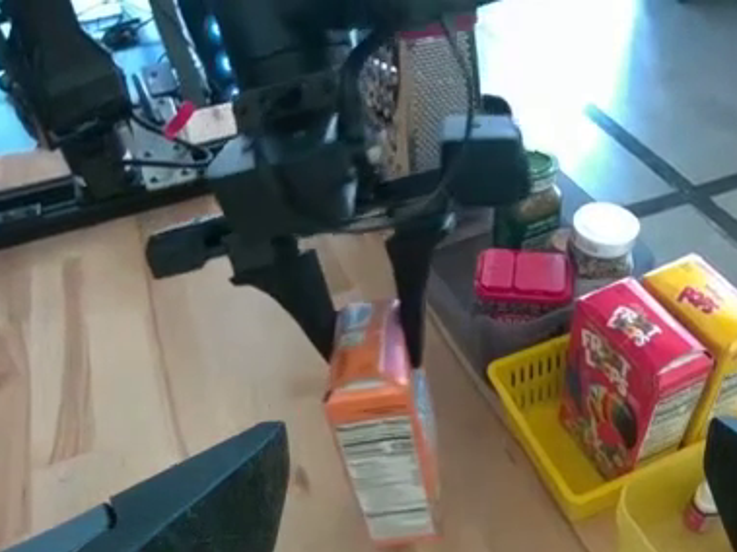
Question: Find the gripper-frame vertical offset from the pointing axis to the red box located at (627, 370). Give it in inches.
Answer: 3.1 inches down.

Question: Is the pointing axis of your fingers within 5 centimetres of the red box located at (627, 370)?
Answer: No.

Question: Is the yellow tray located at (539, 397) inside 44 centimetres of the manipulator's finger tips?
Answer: Yes.

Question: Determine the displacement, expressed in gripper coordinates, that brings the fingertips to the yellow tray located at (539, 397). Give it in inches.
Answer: 2.0 inches to the right, 5.4 inches down and 12.4 inches forward.

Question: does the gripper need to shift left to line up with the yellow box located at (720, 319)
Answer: No.

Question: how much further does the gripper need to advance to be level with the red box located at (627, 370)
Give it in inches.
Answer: 8.8 inches.

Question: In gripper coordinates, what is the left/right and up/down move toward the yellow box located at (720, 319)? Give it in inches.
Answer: 5.3 inches to the right and 2.0 inches down.

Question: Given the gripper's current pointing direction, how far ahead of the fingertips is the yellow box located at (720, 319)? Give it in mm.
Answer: 232 millimetres.

